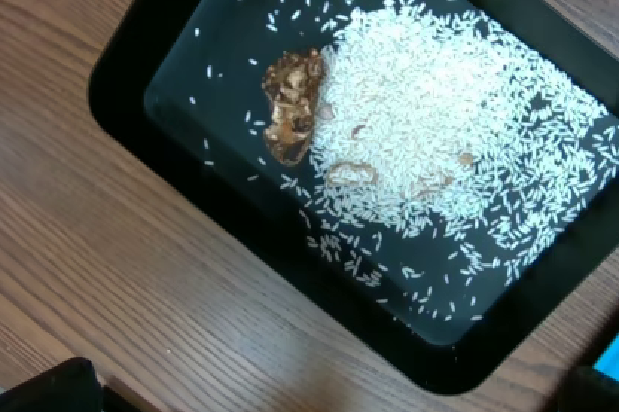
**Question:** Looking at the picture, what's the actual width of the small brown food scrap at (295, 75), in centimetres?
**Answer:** 2.6 centimetres

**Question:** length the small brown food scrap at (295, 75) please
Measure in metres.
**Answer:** 0.059 metres

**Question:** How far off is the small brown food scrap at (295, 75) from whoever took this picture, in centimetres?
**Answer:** 25.4 centimetres

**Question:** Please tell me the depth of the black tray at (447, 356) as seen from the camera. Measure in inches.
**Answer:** 11.4 inches

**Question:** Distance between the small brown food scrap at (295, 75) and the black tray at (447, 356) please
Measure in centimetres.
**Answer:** 18.4 centimetres

